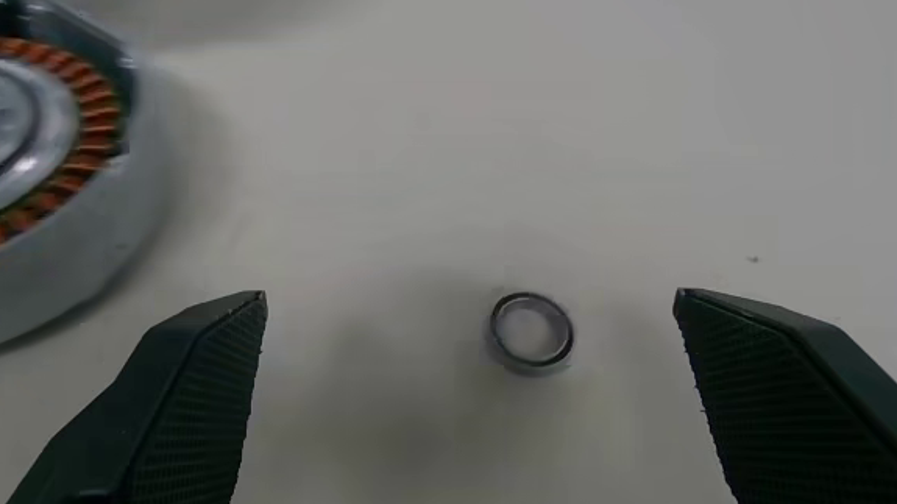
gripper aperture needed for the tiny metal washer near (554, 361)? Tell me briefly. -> I'd estimate 0.8 in.
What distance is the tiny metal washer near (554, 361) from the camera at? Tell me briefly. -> Somewhere near 5.2 in.
